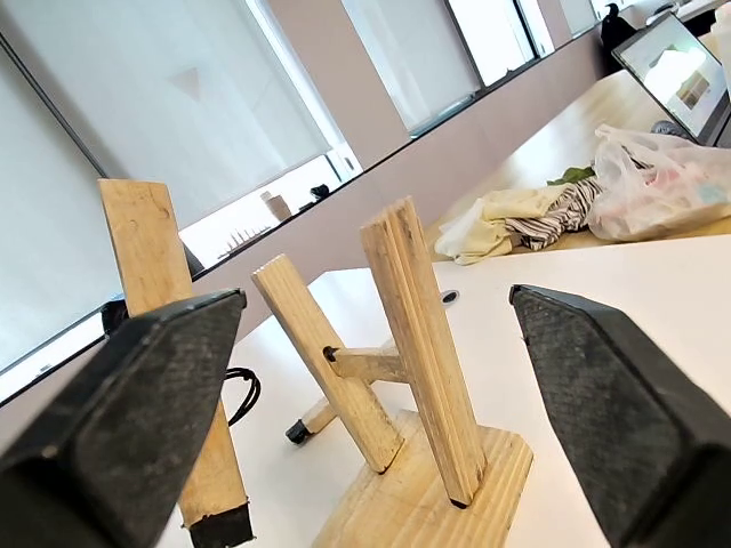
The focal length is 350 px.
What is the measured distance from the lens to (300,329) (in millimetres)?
293

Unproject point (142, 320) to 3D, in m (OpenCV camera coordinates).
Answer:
(-0.045, 0.007, 0.068)

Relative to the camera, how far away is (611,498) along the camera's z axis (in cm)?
6.3

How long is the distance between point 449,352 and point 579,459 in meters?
0.144

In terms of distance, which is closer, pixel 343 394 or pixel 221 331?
pixel 221 331

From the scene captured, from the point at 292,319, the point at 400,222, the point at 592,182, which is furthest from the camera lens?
the point at 592,182

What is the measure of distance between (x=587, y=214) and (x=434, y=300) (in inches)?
19.58

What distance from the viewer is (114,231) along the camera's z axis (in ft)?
0.653

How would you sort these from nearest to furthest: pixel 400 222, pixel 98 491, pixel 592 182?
1. pixel 98 491
2. pixel 400 222
3. pixel 592 182

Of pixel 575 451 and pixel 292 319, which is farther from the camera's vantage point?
pixel 292 319

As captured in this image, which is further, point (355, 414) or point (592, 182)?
point (592, 182)

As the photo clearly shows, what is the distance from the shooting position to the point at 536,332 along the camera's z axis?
89 millimetres

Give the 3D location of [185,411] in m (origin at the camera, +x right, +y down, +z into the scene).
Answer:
(-0.038, 0.026, 0.071)

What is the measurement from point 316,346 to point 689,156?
532 mm

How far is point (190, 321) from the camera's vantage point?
0.073 meters

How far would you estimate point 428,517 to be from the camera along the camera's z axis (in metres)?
0.249

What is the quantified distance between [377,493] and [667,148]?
563 mm

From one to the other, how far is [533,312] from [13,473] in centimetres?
10.0

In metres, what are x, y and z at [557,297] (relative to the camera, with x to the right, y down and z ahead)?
(0.043, 0.003, 0.081)

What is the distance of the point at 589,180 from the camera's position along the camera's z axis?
23.08 inches

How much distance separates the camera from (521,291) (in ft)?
0.314

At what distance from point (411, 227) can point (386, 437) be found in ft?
0.693

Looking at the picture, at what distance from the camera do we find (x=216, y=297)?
0.085 m
